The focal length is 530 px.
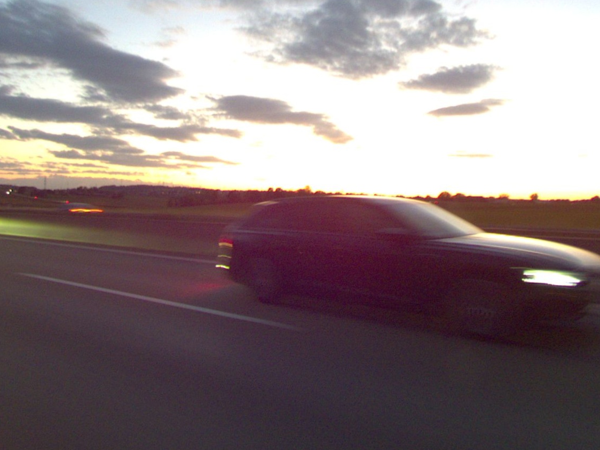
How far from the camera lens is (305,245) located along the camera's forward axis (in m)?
7.16

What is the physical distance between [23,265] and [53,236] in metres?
6.95

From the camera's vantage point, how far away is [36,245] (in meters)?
15.7

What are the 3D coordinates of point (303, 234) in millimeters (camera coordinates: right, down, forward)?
(40, 109, 7082)

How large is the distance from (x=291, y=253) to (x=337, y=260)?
0.72 meters

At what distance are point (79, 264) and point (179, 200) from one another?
12.7 ft

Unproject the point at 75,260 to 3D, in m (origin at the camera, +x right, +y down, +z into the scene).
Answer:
(-5.29, 0.81, 12.22)

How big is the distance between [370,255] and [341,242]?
15.2 inches

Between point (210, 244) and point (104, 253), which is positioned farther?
point (104, 253)

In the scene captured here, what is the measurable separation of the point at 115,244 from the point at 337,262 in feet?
34.7

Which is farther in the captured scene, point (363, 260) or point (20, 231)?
point (20, 231)

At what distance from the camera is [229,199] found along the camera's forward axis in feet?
26.7

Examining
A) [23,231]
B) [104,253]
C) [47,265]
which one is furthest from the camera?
[23,231]

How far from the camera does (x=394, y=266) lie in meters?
6.95

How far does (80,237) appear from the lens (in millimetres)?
16653

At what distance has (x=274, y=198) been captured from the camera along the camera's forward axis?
8846 mm

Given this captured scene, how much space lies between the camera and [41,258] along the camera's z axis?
503 inches

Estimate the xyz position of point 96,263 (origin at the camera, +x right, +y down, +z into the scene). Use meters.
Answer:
(-4.50, 0.83, 11.54)

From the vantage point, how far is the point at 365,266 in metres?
6.76

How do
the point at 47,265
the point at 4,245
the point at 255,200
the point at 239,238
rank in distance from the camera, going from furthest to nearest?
the point at 4,245, the point at 47,265, the point at 255,200, the point at 239,238

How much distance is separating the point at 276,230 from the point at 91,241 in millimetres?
10749

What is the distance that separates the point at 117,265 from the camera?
1137cm

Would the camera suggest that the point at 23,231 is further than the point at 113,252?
Yes
